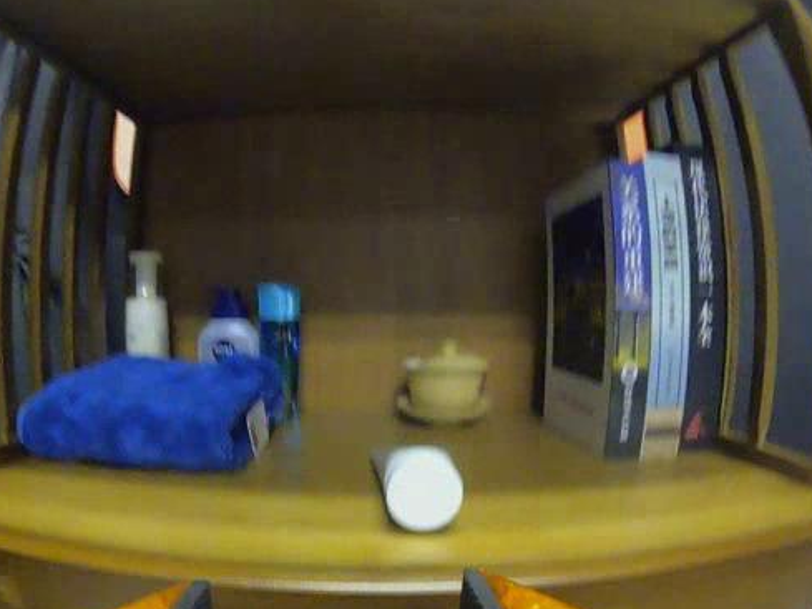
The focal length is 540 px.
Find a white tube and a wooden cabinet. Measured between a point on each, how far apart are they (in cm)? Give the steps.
White tube: at (419, 487), depth ≈ 27.3 cm
Wooden cabinet: at (364, 251), depth ≈ 60.3 cm
Offset in the image plane ≈ 22.5 cm
Depth offset = 60.3 - 27.3 = 33.0 cm
Distance = sqrt(offset in the image plane^2 + depth offset^2) = sqrt(22.5^2 + 33.0^2) = 39.9 cm
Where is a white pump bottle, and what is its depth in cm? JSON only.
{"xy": [145, 309], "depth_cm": 55.6}
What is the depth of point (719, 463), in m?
0.34
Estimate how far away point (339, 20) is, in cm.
35.1
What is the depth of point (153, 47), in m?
0.37
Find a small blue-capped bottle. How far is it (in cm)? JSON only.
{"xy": [226, 329], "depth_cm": 54.7}
